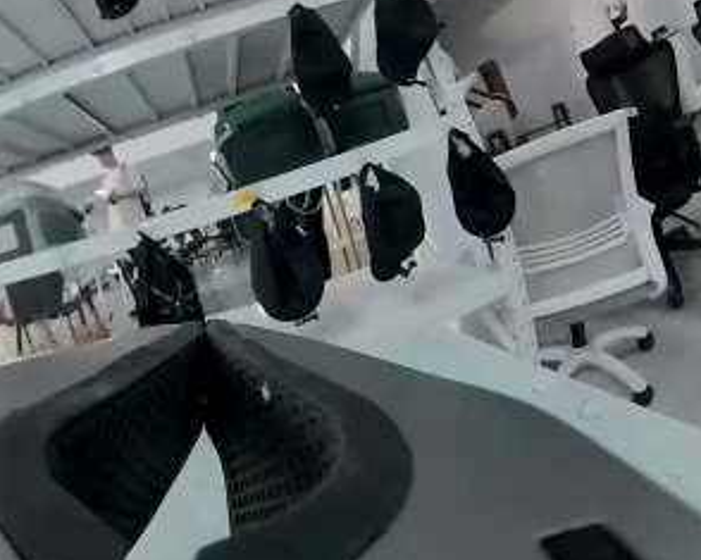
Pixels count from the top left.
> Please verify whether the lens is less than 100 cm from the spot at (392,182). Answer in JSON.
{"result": true}
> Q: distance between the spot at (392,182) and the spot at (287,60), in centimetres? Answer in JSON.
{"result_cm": 70.4}
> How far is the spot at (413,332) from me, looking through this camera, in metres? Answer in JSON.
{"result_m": 0.809}
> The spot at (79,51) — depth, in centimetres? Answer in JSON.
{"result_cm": 97.6}
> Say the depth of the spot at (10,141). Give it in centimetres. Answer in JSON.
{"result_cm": 74.6}
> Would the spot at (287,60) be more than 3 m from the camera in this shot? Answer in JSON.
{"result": false}
